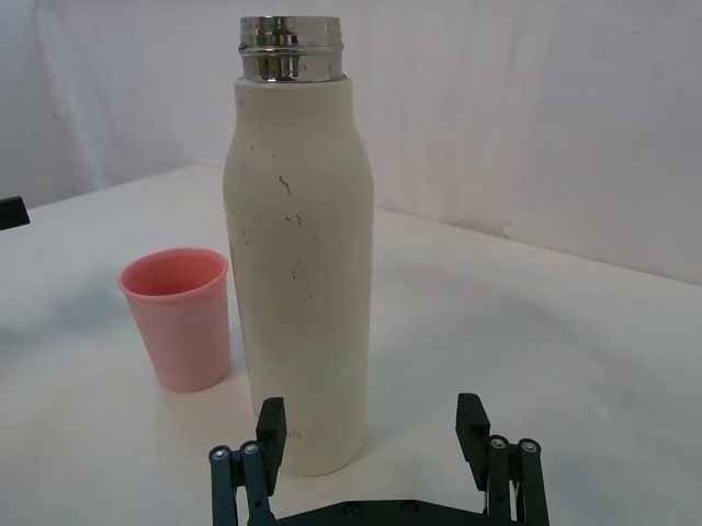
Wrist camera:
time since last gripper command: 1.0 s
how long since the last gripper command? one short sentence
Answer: It has been 1.0 s since the last gripper command.
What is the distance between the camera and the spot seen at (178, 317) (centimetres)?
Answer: Roughly 26.2 centimeters.
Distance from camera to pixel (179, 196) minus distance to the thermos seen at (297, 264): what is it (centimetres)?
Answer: 48.0 centimeters behind.
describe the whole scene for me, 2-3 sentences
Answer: A tall cream bottle with a shiny silver top and some dark scuffs stands on a white surface, with a pink cup behind it to the left. Black gripper fingers are open at the bottom of the frame. The background is a plain pale, fabric-like wall.
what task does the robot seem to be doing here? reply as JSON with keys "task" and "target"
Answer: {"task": "possibly approaching to grasp", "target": "cream bottle"}
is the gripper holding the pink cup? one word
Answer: No
